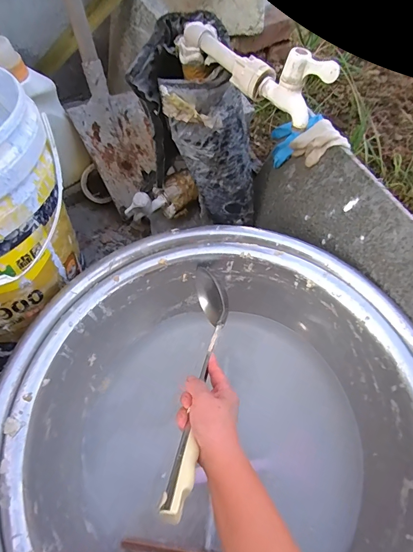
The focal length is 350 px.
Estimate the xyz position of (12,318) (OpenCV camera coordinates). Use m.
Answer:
(-0.306, 0.067, 0.544)

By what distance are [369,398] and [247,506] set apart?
32.8 cm

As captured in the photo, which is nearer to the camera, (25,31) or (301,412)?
(301,412)

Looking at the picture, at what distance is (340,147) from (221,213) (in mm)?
236

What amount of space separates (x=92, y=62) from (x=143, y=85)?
307mm

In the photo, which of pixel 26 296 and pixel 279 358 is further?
pixel 279 358

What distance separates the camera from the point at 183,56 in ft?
1.595

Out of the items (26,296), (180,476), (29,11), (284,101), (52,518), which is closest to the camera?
(180,476)

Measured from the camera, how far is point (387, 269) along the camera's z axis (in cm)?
54.3

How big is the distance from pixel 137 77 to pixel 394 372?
549mm

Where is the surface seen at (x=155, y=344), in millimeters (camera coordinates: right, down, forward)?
(-98, 132, 662)

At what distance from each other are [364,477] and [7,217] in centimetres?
61.8

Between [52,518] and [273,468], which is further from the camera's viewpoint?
[273,468]

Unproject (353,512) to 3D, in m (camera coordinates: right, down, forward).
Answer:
(0.216, 0.347, 0.507)

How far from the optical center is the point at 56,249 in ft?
1.774

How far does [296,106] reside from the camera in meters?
0.397

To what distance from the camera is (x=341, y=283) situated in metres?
0.555

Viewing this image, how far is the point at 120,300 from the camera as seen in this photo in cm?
58.2

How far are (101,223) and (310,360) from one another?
0.557 meters

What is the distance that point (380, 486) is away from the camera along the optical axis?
49.7 centimetres

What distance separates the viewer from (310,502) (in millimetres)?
524

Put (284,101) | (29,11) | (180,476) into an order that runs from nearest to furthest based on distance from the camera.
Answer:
(180,476), (284,101), (29,11)

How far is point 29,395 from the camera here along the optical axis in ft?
1.560
